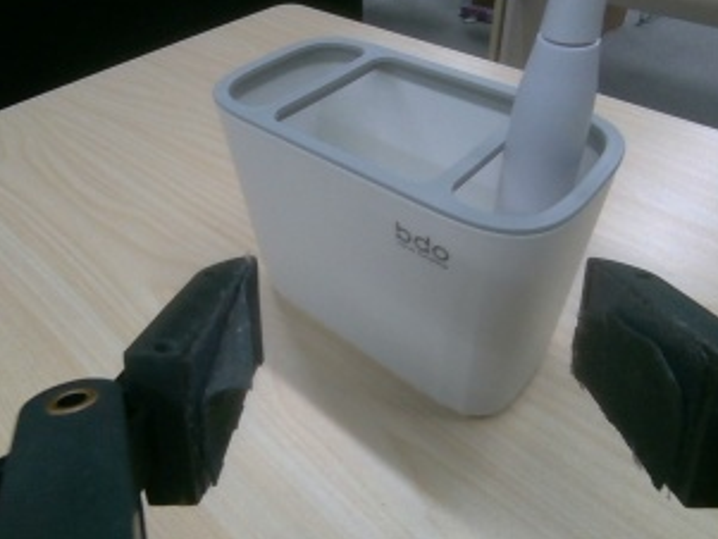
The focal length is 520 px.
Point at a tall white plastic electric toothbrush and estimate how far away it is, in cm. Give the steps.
Position in the image: (556, 94)
Opposite edges: (520, 83), (594, 98)
Size in the image = √((594 − 520)² + (98 − 83)²) = 76 px
Actual size ≈ 2.1 cm
Distance = focal length × actual size ÷ size in the image = 520 × 2.1 ÷ 76 = 14.4 cm
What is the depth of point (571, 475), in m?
0.204
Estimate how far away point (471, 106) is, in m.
0.213
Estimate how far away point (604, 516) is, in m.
0.193
